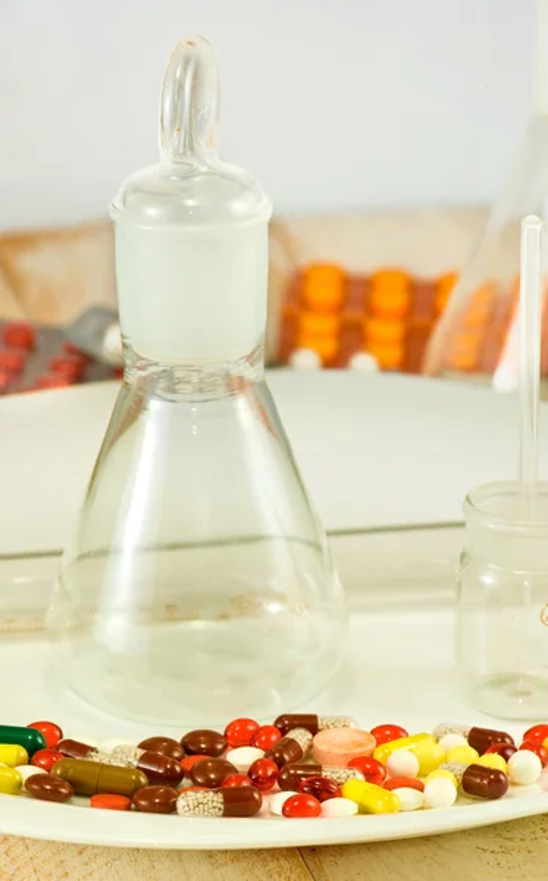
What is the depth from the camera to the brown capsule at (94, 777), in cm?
50.4
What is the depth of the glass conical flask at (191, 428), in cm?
54.6
